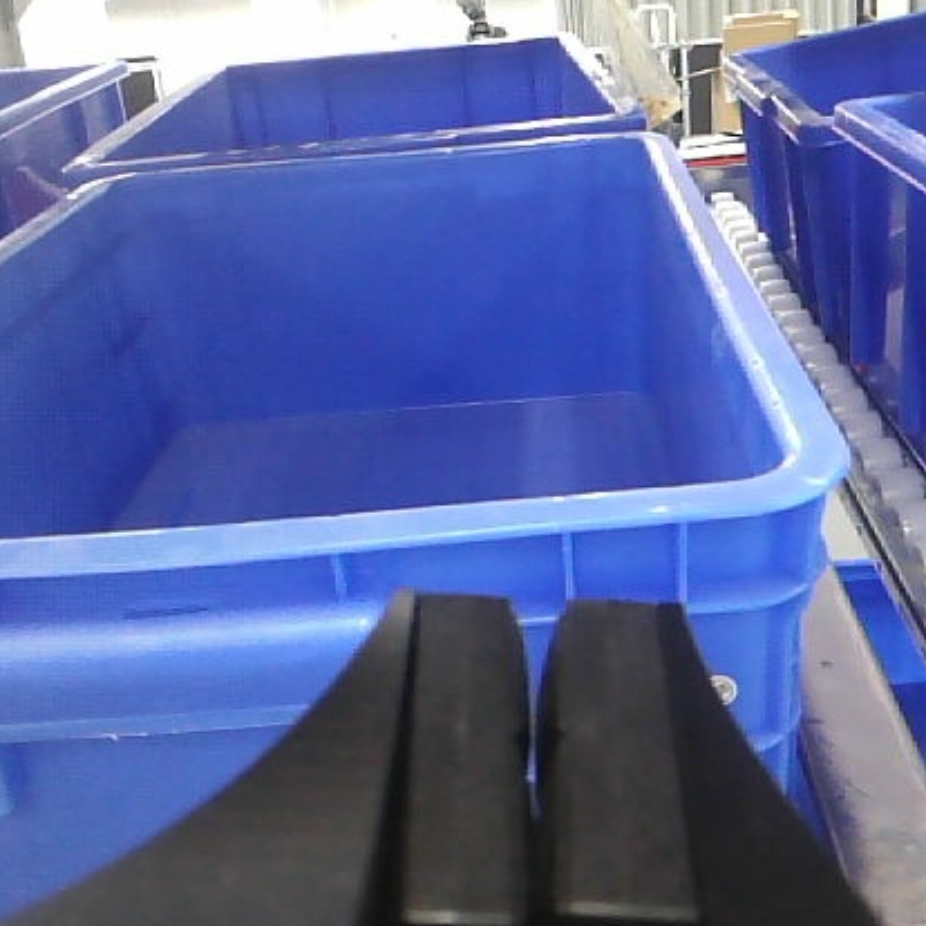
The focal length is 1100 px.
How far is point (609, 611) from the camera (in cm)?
12.1
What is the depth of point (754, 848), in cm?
8.0
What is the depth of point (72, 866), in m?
0.29
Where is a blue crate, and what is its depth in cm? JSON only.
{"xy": [482, 92], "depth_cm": 109.2}
